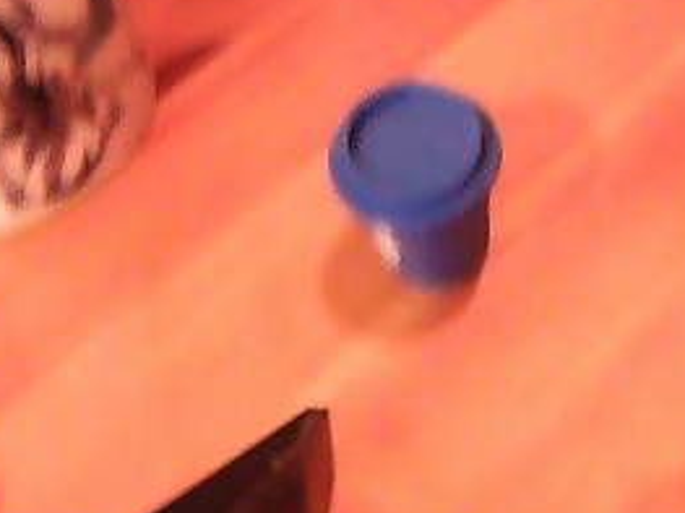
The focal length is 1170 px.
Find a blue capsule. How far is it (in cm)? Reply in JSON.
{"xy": [415, 178], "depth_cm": 23.8}
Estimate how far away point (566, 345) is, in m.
0.26
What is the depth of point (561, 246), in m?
0.27
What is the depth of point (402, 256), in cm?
25.5
